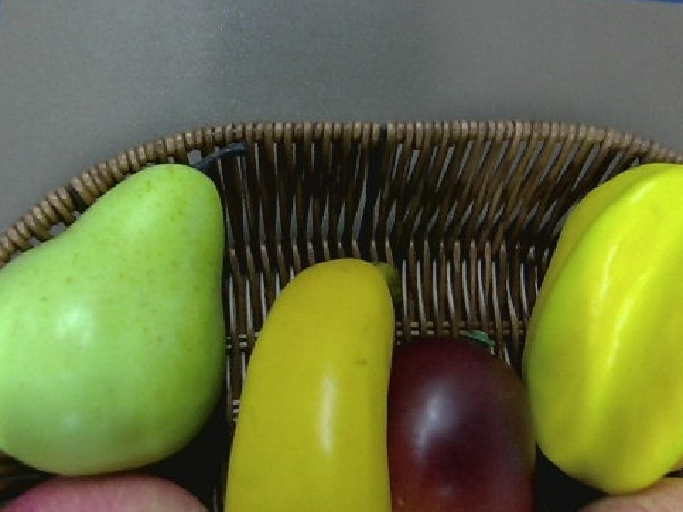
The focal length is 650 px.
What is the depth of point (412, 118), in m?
0.264
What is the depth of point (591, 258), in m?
0.192
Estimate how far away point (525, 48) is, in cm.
27.4
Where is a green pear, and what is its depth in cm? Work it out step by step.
Pixel: (88, 352)
Opposite edges: (88, 210), (88, 473)
Span in pixels = 473 - 210 = 263 px
Physical span ≈ 7.1 cm
Depth = focal length × physical span / span in pixels = 650 × 7.1 / 263 = 17.5 cm
